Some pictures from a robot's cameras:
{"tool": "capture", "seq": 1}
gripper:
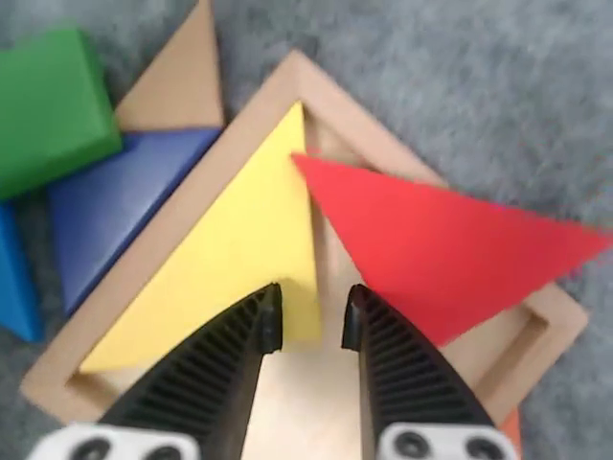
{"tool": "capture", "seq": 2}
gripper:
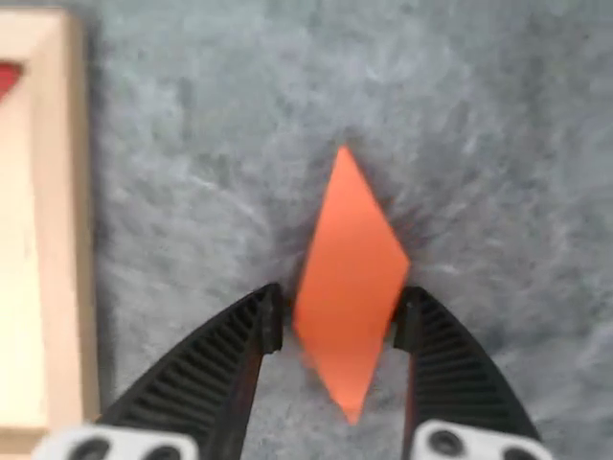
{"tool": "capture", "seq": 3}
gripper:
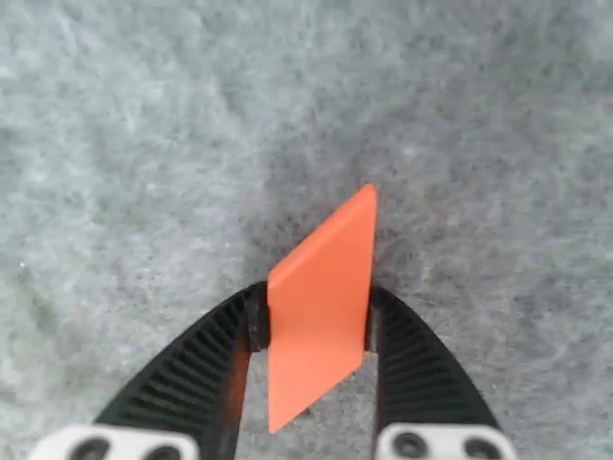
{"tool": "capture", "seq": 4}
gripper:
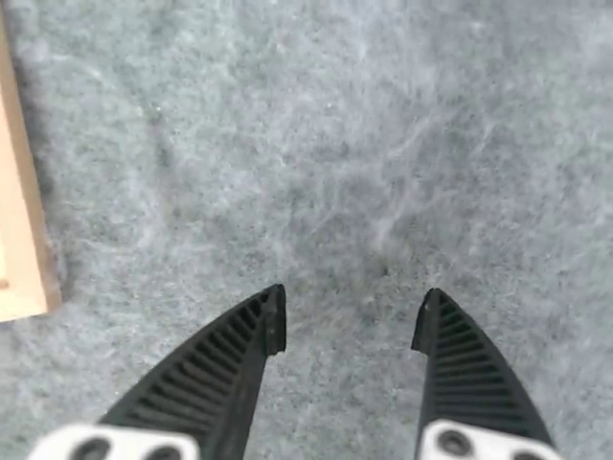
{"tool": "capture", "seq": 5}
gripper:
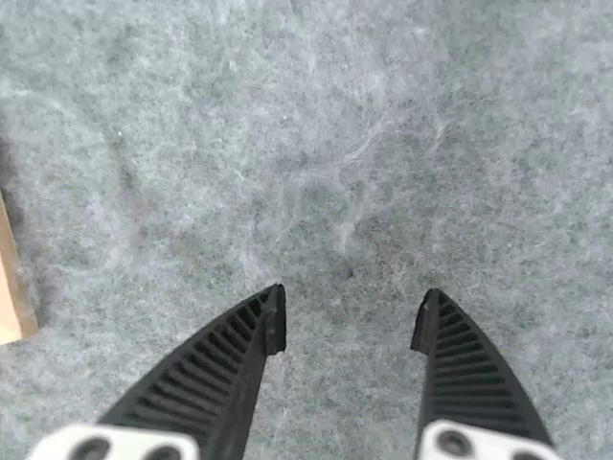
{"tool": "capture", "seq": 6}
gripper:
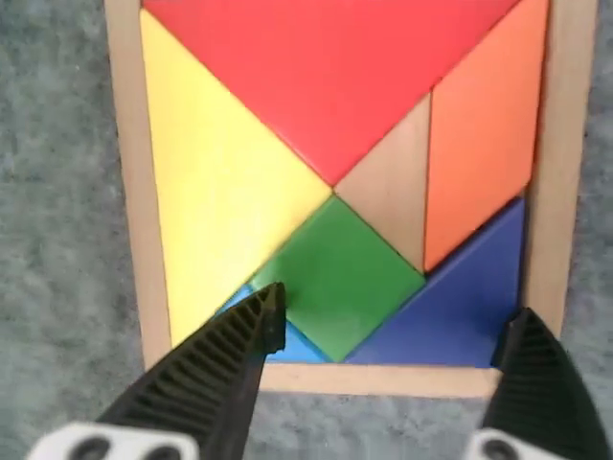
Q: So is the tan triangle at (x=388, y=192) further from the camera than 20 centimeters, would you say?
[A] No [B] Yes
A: A
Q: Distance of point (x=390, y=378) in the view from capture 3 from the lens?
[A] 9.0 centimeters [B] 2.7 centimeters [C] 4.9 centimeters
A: A
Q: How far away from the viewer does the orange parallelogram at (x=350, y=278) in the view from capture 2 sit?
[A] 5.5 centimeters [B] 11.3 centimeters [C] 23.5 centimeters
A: B
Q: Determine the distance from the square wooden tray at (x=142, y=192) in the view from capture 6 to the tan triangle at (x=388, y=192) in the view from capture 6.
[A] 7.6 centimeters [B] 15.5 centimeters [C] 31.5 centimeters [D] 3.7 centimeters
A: A
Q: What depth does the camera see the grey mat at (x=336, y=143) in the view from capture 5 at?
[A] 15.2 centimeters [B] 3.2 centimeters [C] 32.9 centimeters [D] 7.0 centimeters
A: A
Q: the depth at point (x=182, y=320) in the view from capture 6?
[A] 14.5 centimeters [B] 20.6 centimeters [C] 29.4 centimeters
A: A
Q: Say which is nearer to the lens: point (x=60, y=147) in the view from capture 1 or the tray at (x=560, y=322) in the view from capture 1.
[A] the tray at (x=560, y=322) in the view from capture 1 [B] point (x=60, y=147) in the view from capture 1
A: B
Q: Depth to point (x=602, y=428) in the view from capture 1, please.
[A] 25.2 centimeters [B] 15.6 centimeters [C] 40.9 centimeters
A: B
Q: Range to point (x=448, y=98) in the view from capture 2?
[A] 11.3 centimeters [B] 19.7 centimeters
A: A
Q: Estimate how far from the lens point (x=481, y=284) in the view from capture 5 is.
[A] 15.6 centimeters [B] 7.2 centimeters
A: A
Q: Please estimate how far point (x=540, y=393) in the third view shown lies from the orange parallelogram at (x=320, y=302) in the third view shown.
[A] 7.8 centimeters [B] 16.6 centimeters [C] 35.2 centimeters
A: A
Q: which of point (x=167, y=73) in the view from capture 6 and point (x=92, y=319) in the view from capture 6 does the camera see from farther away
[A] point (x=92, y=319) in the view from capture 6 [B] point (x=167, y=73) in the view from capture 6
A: A
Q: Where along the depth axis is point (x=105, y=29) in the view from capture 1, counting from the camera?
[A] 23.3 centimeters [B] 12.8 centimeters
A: B
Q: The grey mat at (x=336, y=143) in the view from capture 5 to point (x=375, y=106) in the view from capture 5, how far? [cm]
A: 1.9 centimeters.
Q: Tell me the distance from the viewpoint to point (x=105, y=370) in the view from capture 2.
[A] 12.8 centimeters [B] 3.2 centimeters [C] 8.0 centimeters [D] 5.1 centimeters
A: A
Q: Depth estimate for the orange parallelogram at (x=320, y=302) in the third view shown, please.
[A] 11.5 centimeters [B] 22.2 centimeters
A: A
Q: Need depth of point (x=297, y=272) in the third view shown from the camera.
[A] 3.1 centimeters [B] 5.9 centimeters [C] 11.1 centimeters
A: C
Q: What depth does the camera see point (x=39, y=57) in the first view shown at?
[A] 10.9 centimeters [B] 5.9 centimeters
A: A
